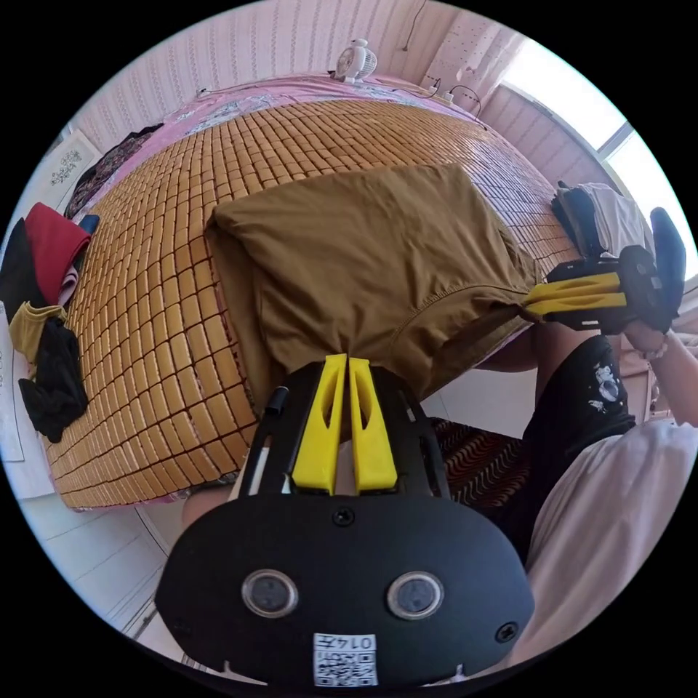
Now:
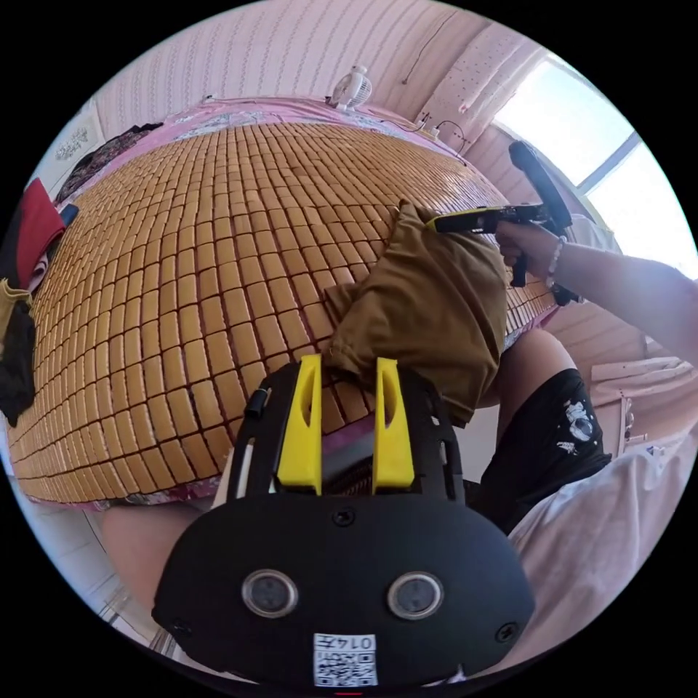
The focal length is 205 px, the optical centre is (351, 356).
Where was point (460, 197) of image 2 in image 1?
[490, 166]
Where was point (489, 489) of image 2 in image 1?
[532, 443]
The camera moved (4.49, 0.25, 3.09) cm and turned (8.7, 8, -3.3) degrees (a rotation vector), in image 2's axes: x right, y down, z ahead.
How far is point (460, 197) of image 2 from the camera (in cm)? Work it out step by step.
In image 1: (490, 166)
Lens distortion: too large to triangulate
Depth ≈ 38.6 cm
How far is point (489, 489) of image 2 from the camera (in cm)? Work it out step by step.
In image 1: (532, 443)
Lens distortion: too large to triangulate
Depth ≈ 21.0 cm
